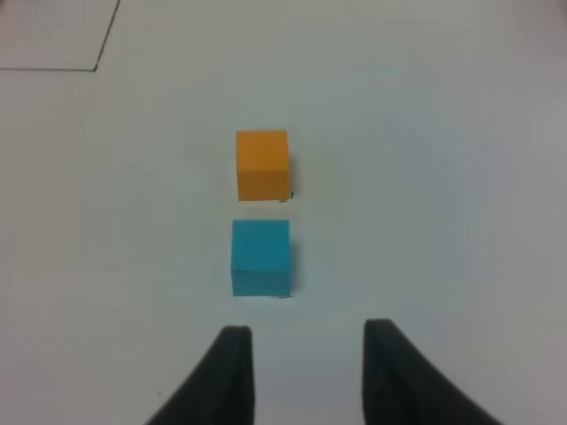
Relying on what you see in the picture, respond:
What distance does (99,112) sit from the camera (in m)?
0.492

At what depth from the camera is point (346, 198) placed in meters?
0.446

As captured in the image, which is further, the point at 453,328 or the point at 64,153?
the point at 64,153

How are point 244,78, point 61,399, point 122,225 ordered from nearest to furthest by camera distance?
1. point 61,399
2. point 122,225
3. point 244,78

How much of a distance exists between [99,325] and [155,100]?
22.2 cm

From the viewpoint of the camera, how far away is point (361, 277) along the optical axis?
1.326 ft

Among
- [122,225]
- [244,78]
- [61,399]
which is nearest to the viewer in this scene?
[61,399]

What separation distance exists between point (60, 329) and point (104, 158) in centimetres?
15.4

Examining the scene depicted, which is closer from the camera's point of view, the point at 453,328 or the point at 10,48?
the point at 453,328

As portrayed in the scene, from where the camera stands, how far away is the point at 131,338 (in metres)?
0.372

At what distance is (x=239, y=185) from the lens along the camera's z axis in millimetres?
424

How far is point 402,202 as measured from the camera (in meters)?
0.445

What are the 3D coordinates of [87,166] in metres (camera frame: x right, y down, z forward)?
(-0.166, -0.039, 0.456)

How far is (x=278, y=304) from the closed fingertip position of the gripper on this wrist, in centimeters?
27.2

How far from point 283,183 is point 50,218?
0.185 meters

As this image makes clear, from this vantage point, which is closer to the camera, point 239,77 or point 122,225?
point 122,225

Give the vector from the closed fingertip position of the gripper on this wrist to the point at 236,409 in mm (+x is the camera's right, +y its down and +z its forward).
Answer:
(-11, 4, -27)

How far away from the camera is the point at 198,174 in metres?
0.455

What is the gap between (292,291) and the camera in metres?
0.395

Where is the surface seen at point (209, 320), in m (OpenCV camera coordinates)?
(-0.054, 0.075, 0.382)

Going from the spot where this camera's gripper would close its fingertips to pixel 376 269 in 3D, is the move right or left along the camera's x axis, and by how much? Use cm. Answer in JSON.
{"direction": "right", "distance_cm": 6.6}

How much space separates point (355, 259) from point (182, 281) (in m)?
0.131

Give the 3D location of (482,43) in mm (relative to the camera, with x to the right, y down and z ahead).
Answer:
(203, -175, 563)

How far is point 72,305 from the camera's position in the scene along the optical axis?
0.385m

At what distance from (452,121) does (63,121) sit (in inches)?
13.81

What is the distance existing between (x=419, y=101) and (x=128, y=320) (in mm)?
326

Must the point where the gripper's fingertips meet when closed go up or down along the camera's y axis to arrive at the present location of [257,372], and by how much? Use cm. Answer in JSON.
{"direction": "down", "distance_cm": 7.6}
